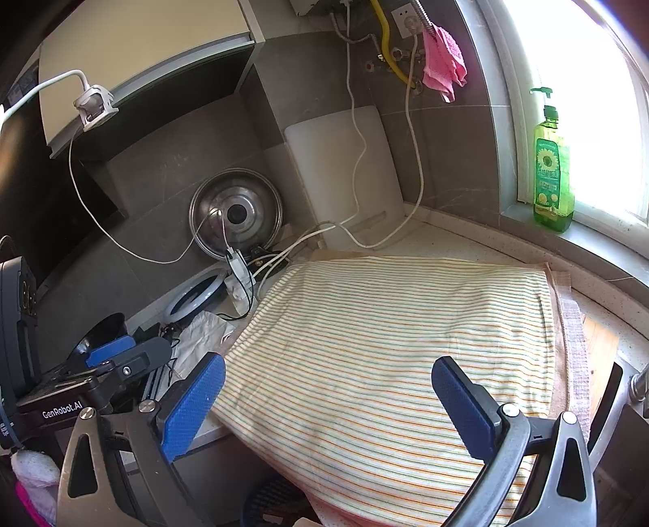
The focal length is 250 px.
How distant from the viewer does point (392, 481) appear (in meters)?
0.197

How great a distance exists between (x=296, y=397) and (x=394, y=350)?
0.164 m

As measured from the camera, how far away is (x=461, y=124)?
39.4cm

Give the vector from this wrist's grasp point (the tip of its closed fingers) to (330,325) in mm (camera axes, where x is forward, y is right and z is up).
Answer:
(318, 6, -44)

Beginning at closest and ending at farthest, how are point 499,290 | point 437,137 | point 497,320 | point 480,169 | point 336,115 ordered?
point 497,320 < point 499,290 < point 480,169 < point 437,137 < point 336,115

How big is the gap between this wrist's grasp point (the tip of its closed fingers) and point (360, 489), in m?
0.208

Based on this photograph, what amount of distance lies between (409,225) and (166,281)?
813mm

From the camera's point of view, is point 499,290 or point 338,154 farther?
point 338,154

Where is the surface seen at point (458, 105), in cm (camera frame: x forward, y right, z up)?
(36.8, 27.3, 36.4)

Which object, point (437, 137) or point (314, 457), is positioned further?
point (437, 137)

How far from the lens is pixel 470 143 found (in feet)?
1.338

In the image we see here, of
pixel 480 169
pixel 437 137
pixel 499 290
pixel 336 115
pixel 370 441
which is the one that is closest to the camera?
pixel 370 441

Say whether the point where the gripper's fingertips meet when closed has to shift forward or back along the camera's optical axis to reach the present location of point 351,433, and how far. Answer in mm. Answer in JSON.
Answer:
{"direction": "forward", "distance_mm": 138}

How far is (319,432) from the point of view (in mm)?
284

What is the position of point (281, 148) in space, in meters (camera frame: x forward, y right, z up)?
(0.565, -0.115, 0.337)

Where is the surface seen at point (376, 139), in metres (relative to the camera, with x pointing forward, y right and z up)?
(0.597, 0.137, 0.386)

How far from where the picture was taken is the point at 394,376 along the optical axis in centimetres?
32.0

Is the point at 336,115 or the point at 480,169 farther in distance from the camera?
the point at 336,115

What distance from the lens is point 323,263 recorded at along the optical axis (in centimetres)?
60.9

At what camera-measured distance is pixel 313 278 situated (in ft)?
1.887

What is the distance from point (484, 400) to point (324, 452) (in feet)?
0.840

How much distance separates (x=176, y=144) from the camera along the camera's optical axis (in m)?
0.580

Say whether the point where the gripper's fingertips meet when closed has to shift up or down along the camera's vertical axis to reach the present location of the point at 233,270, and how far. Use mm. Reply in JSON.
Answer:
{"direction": "up", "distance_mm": 61}

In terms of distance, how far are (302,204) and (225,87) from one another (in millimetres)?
433

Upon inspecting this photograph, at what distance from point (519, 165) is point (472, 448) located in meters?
0.629

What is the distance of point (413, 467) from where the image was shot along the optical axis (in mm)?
204

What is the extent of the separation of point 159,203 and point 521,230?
97.8cm
